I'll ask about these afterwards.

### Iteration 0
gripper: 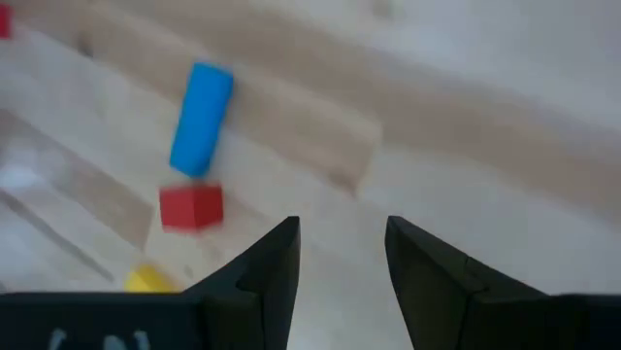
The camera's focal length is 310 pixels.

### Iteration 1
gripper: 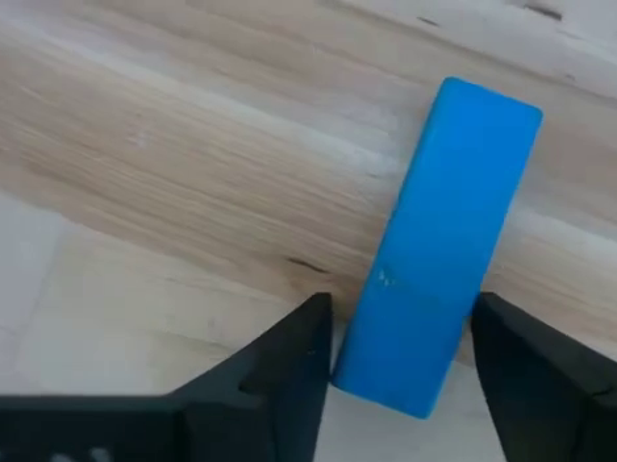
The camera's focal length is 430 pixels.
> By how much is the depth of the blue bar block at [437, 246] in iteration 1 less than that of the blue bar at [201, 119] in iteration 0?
12.0 cm
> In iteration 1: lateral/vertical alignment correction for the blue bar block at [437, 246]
0.5 cm right and 2.2 cm up
